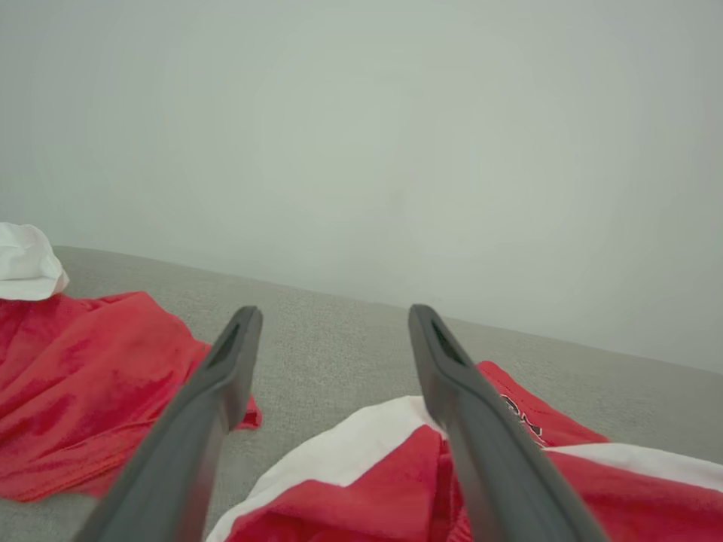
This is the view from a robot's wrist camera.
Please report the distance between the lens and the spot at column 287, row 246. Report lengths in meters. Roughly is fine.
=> 0.67 meters
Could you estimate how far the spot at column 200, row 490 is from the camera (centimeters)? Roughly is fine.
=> 6 centimeters
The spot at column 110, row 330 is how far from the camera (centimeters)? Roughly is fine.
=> 20 centimeters
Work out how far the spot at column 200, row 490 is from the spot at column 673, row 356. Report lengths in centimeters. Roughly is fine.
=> 106 centimeters
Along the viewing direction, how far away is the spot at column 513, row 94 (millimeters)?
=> 600 millimeters
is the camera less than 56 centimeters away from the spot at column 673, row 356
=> No
